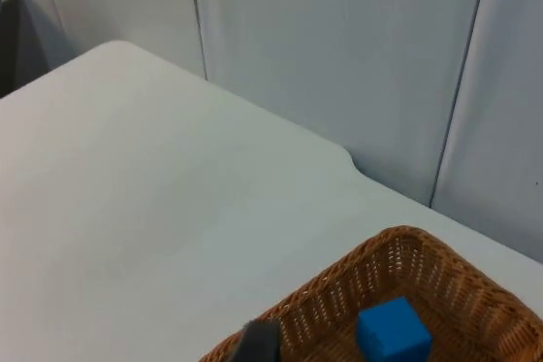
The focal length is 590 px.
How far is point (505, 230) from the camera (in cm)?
71.4
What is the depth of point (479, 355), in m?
0.58
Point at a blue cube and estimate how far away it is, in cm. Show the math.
Pixel: (393, 336)
Endpoints: (363, 351), (425, 327)
Size in the image = √((425 - 363)² + (351 - 327)²) = 66 px
True size ≈ 6.5 cm
Distance from the camera = focal length × true size / size in the image = 590 × 6.5 / 66 = 58.1 cm
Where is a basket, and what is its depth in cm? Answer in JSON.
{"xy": [492, 347], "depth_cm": 57.6}
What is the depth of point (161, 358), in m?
0.60
